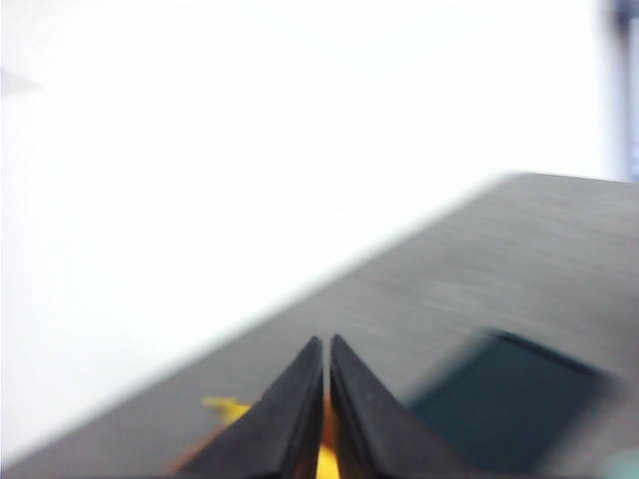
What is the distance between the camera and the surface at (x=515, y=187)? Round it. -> I'd say 1.10 metres.
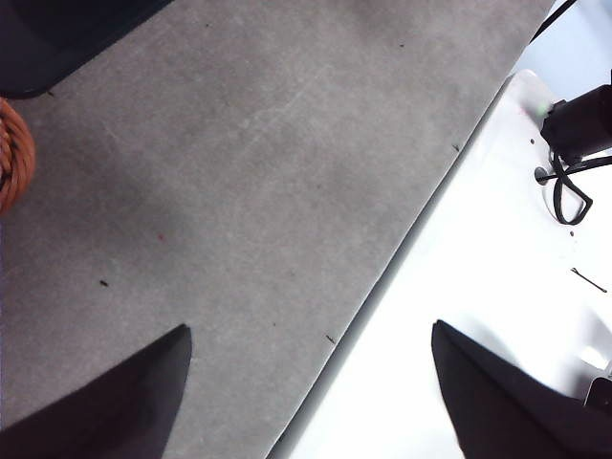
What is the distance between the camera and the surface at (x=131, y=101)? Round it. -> I'd say 0.29 metres.
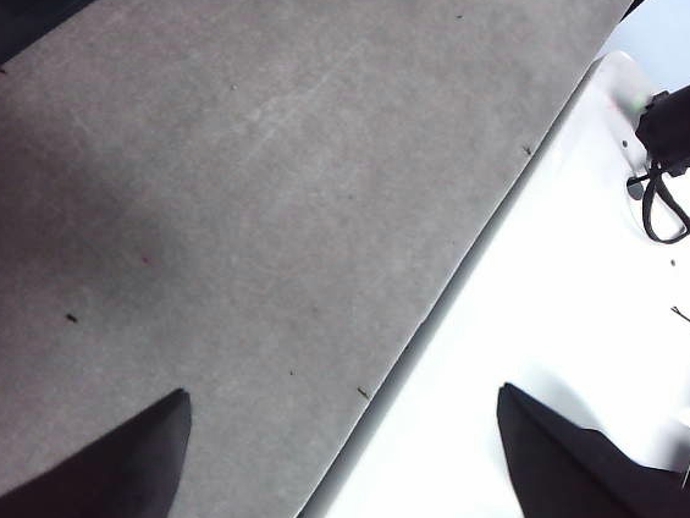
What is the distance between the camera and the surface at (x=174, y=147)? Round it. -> I'd say 0.30 metres.
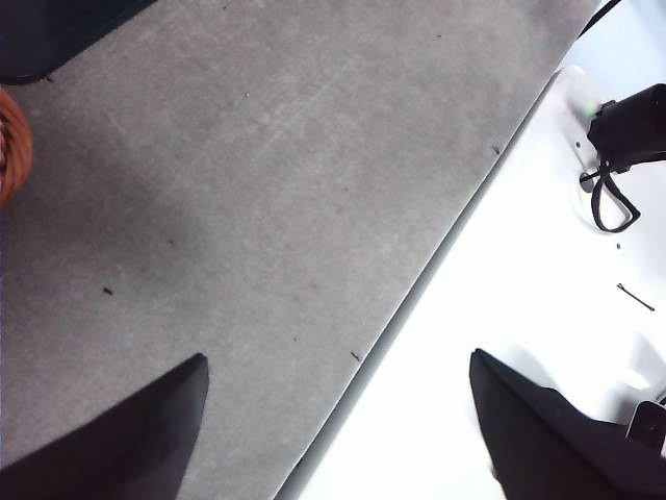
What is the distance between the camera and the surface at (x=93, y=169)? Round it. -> I'd say 0.27 metres.
